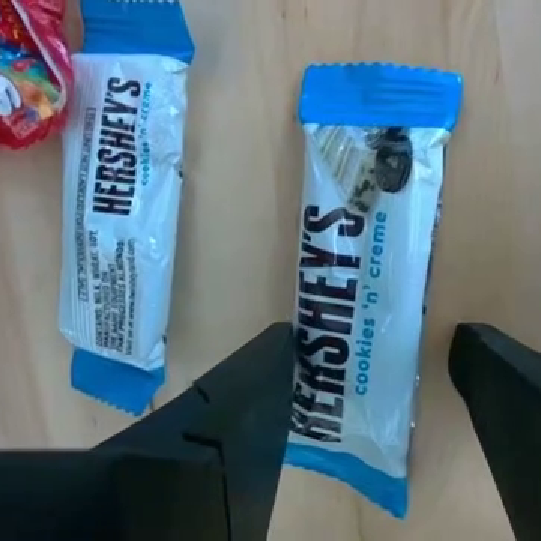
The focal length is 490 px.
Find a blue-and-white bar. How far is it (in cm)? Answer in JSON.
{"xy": [367, 263], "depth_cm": 9.7}
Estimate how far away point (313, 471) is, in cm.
11.7
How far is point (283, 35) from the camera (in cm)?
10.4
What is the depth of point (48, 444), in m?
0.138
